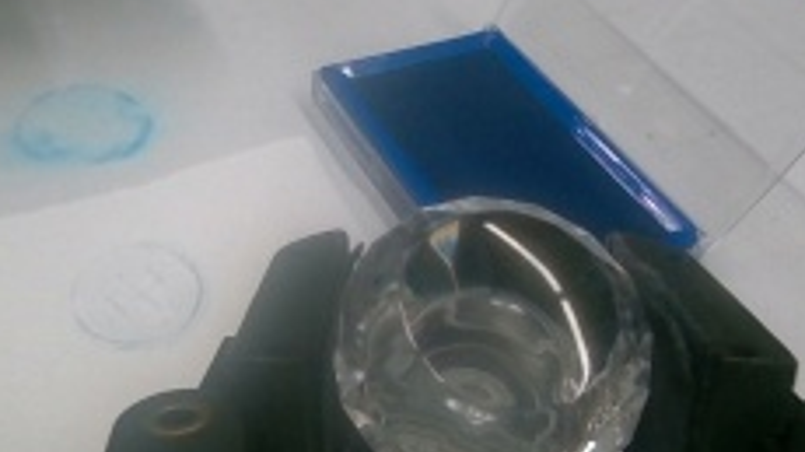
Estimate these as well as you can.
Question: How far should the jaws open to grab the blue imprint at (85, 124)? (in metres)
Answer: 0.050 metres, roughly.

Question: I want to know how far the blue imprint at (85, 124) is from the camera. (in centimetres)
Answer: Around 28.1 centimetres.

